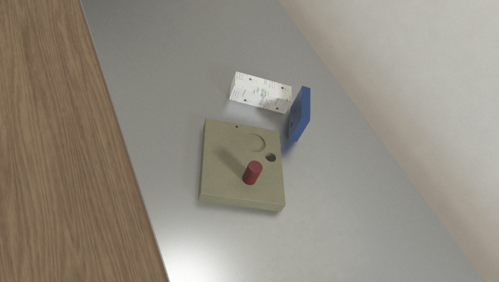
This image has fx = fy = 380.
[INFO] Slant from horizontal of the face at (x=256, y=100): 90 degrees
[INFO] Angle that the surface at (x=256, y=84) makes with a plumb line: 90 degrees
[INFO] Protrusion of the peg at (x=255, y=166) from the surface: 4 cm
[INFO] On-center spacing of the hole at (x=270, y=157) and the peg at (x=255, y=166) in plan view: 8 cm
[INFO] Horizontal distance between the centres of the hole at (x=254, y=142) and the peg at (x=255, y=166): 9 cm
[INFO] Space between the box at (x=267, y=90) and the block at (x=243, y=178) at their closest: 8 cm
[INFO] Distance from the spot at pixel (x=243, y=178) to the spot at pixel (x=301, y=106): 22 cm
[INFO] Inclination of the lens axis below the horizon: 48 degrees
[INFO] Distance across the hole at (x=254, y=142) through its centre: 5 cm
